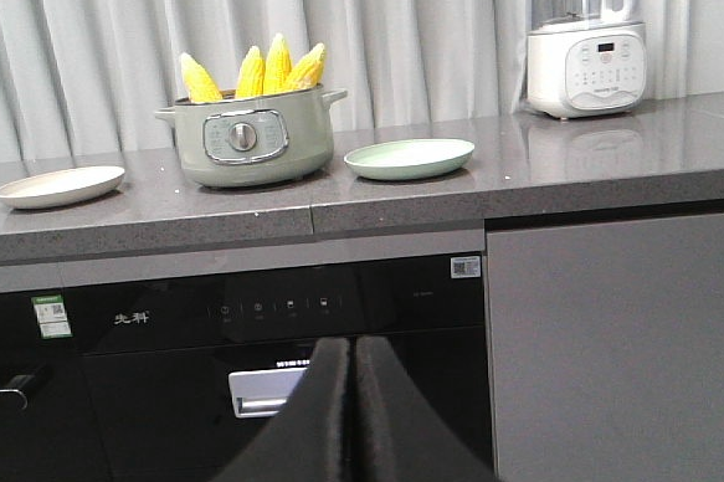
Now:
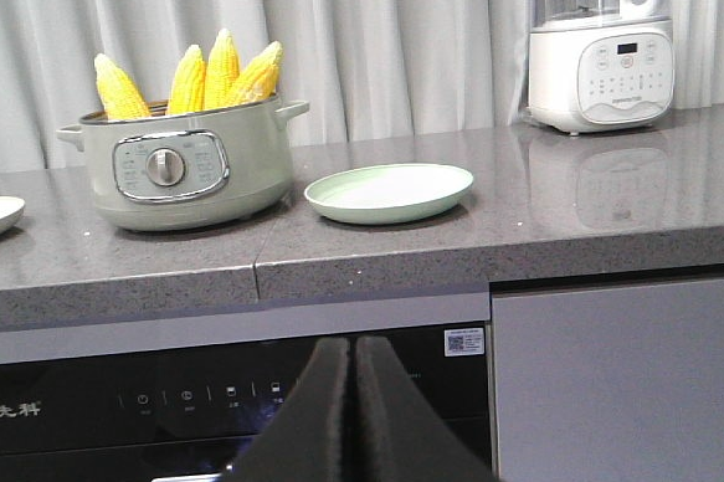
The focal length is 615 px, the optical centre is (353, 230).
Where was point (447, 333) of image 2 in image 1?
[453, 260]
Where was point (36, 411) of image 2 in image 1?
[145, 319]
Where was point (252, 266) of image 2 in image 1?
[309, 206]
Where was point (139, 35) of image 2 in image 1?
[201, 39]
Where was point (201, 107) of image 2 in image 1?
[263, 93]
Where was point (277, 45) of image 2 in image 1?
[322, 45]
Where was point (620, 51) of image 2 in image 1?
[600, 49]
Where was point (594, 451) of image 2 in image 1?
[565, 353]
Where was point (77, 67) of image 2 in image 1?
[149, 67]
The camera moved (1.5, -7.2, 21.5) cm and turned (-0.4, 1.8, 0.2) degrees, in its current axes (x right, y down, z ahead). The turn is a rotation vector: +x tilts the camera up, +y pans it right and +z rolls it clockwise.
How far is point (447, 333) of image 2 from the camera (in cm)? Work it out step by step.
In image 1: (453, 260)
Lens distortion: small
Corrected for the turn = (453, 260) rotated by (0.4, -1.8, -0.2) degrees = (433, 255)
Disparity in y = 255 - 333 = -78 px
Pixels from centre = 255 - 230 = 25 px
Depth = (focal length * move down - pixels from centre * move ahead) / disparity = (615 * (-7.2) - 25 * 21.5) / (-78) = (-4428 - 537.5) / (-78) = -4965.5 / (-78) = 63.7 cm
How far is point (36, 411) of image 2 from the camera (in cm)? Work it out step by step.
In image 1: (145, 319)
Lens distortion: small
Corrected for the turn = (145, 319) rotated by (0.4, -1.8, -0.2) degrees = (124, 316)
Disparity in y = 316 - 411 = -95 px
Pixels from centre = 316 - 230 = 86 px
Depth = (focal length * move down - pixels from centre * move ahead) / disparity = (615 * (-7.2) - 86 * 21.5) / (-95) = (-4428 - 1849) / (-95) = -6277 / (-95) = 66.1 cm
